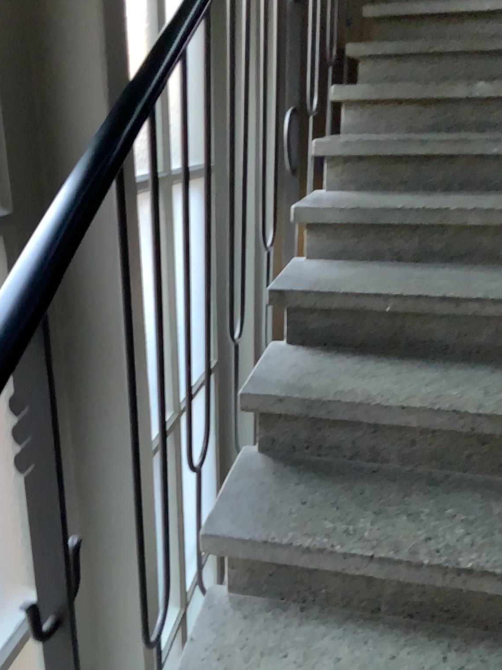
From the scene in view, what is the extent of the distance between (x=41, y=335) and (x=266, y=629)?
0.86 meters

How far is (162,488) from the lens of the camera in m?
1.14

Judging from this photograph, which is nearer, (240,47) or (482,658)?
(482,658)

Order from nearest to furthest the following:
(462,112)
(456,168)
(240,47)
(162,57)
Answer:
(162,57) → (240,47) → (456,168) → (462,112)

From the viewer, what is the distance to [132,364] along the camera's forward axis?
1.52 metres

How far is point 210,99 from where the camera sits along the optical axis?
1.32 m

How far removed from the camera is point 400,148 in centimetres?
223

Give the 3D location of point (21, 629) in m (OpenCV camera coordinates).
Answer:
(-0.49, 0.63, 1.44)

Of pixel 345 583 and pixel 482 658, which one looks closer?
pixel 482 658

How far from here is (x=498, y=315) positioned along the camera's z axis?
1675 millimetres

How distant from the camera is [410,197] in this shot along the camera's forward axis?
205 cm

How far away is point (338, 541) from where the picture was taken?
1273 mm

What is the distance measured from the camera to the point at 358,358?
1.78 m

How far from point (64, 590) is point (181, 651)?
58 cm

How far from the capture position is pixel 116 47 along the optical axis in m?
1.33

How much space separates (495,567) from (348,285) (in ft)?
2.66

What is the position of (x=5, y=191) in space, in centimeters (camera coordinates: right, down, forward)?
(-47, -27, 130)

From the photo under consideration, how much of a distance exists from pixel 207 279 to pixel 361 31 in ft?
7.07

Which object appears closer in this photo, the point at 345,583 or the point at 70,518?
the point at 345,583

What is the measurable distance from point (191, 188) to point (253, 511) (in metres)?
0.64

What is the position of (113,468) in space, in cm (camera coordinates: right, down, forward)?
(-32, 31, 159)

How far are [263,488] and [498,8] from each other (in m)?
2.43

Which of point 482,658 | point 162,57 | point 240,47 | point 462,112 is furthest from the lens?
point 462,112
